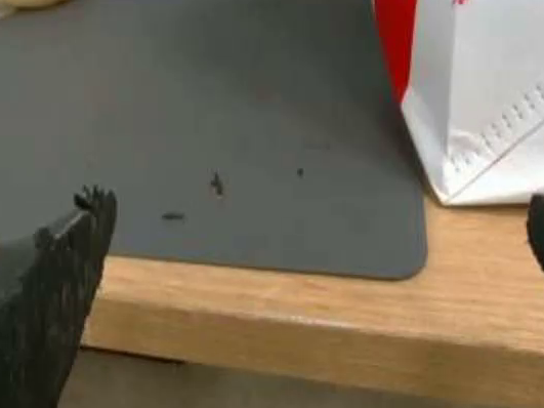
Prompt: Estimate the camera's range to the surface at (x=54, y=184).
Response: 28.7 cm

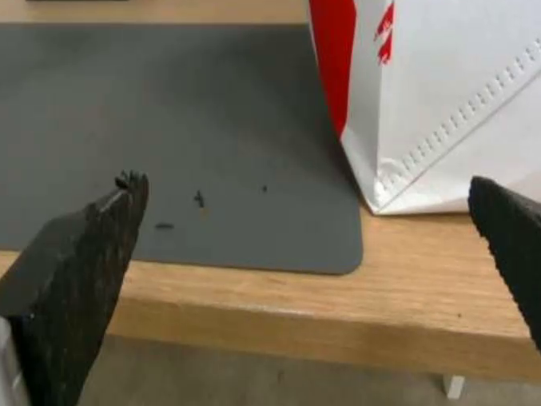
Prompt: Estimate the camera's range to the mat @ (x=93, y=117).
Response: 36.6 cm

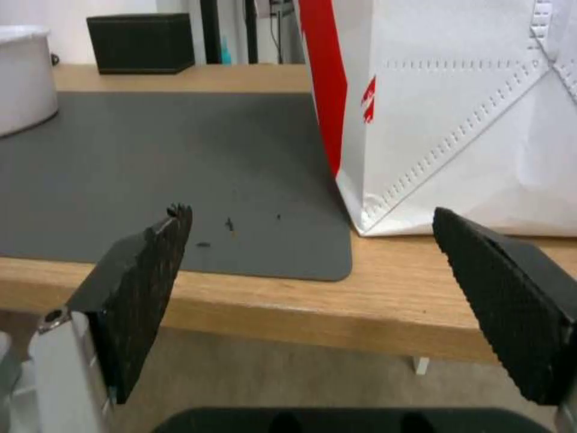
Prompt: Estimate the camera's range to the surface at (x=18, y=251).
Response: 25.3 cm

